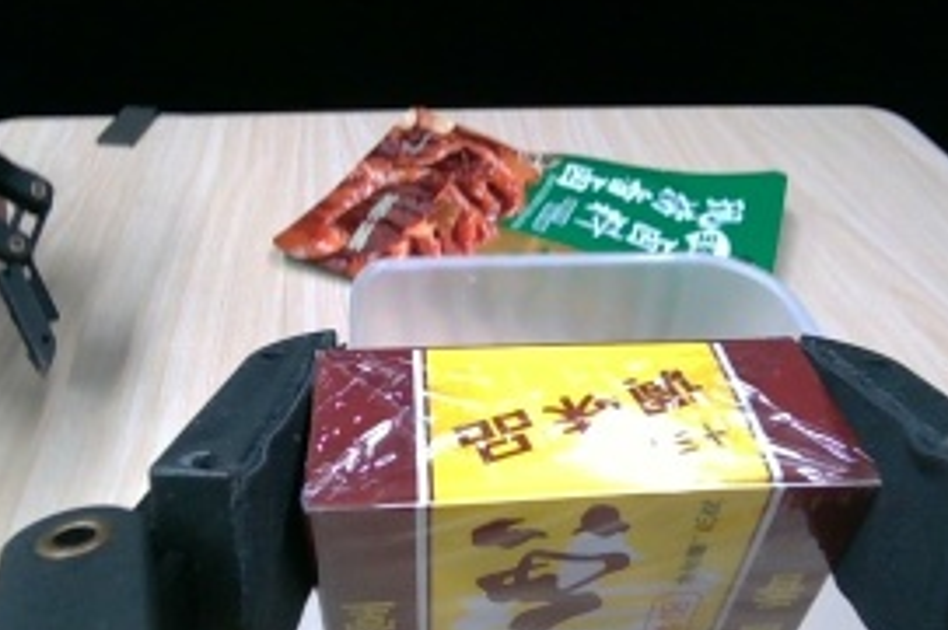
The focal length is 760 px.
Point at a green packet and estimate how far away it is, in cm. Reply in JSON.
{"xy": [606, 208], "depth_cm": 39.9}
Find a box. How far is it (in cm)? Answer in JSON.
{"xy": [585, 502], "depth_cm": 7.5}
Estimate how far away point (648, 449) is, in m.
0.079
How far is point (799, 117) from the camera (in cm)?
52.1
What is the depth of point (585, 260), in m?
0.225
